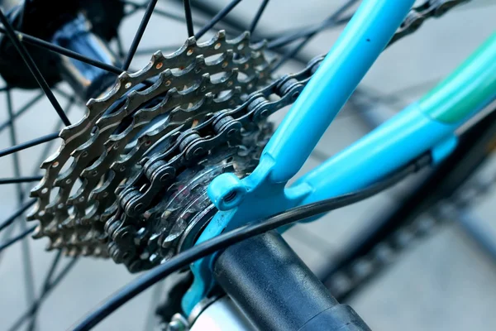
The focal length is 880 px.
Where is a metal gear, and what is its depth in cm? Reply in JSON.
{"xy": [139, 139], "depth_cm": 30.5}
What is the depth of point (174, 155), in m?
0.309
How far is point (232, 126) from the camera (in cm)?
30.4
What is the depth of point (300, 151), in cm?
29.8
